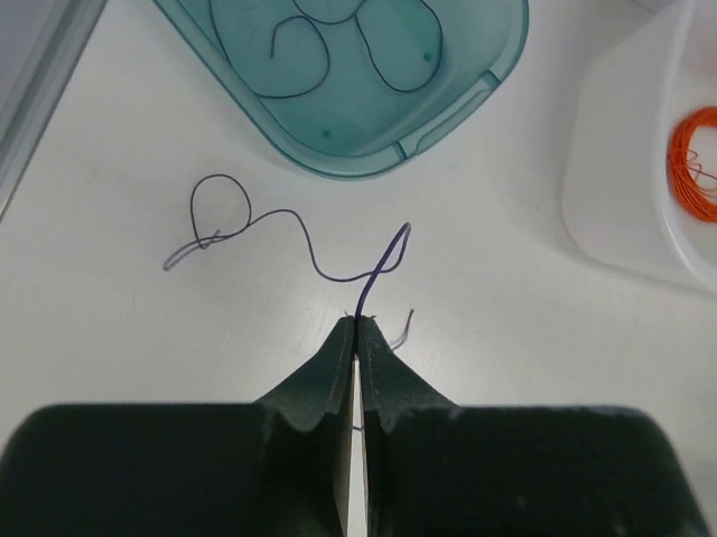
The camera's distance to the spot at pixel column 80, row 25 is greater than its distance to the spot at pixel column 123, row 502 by 35.0 centimetres.
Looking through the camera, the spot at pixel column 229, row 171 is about 39.4 centimetres away.
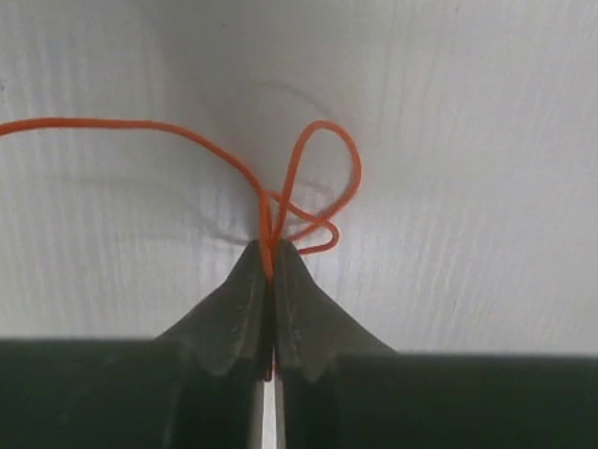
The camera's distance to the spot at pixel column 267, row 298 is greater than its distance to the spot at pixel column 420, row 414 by 7.2 centimetres.
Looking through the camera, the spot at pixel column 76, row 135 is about 13.0 centimetres away.
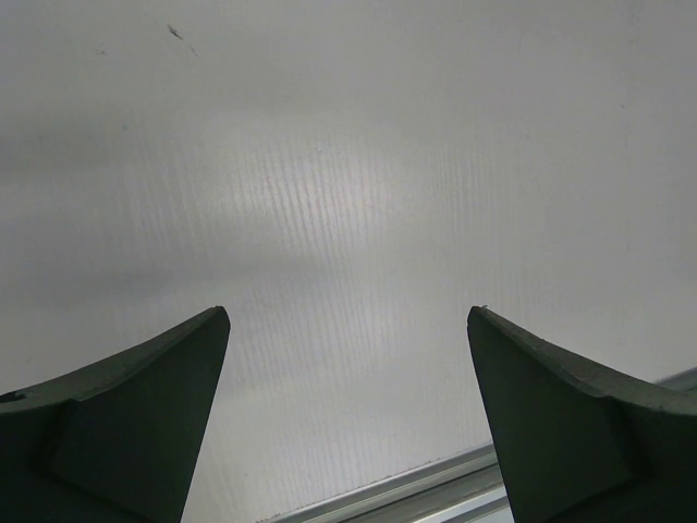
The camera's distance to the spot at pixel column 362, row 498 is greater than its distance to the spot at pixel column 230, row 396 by 4.1 centimetres.
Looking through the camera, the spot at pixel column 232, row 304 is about 22.7 centimetres away.
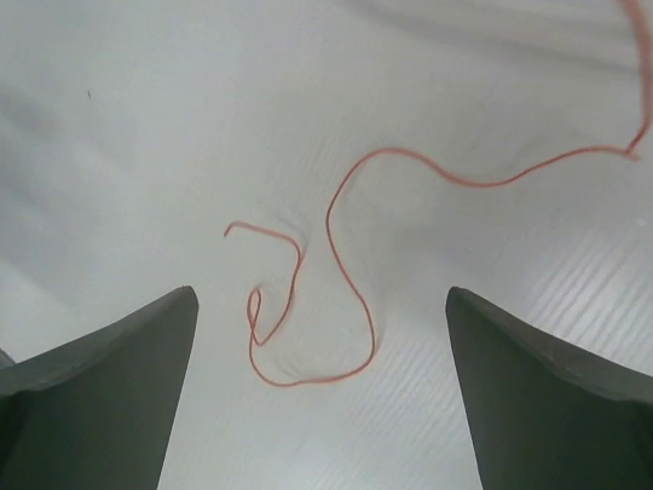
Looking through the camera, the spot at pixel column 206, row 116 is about 34.9 centimetres away.
